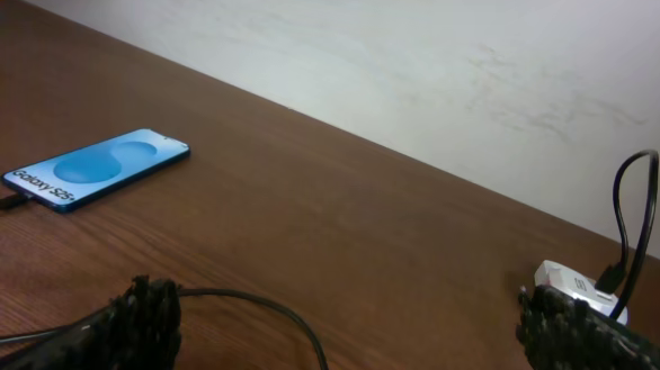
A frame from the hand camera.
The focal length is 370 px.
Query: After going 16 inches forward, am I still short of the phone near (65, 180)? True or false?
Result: false
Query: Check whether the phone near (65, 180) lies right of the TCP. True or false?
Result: false
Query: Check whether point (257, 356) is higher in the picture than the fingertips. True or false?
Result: false
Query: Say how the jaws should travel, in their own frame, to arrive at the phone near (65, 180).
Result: left by 10.7 inches, then down by 3.2 inches, then forward by 8.9 inches
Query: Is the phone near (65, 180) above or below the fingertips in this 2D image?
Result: above
